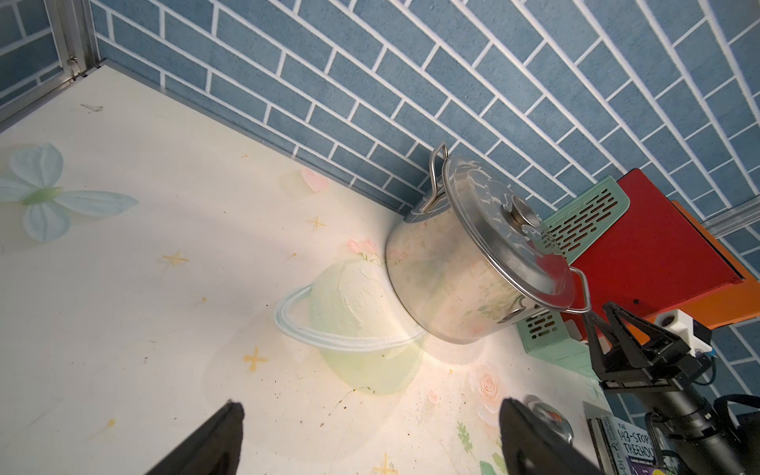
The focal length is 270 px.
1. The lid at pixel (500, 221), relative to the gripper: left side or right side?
Right.
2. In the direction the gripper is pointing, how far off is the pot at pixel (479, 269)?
23.9 centimetres.
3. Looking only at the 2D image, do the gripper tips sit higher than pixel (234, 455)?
Yes.
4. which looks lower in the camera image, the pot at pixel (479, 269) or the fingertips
The fingertips.
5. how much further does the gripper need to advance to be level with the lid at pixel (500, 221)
27.8 centimetres.
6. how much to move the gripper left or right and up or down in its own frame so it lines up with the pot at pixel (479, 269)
Right: 14.1 centimetres, down: 8.6 centimetres.
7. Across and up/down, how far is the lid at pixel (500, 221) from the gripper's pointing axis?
Right: 17.5 centimetres, down: 3.8 centimetres.
